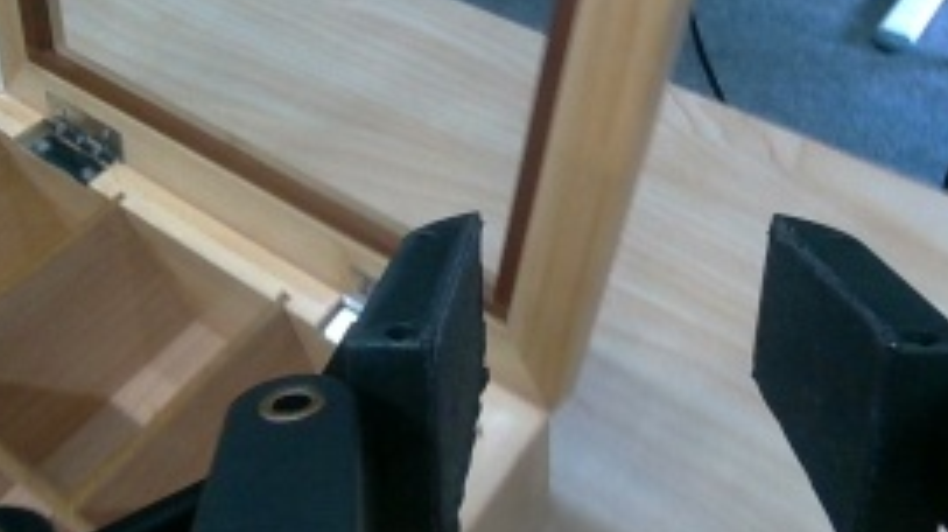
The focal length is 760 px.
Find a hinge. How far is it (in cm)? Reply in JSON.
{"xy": [78, 145], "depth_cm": 24.4}
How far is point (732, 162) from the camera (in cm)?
33.9
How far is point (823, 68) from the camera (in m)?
1.305
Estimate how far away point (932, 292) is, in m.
0.294
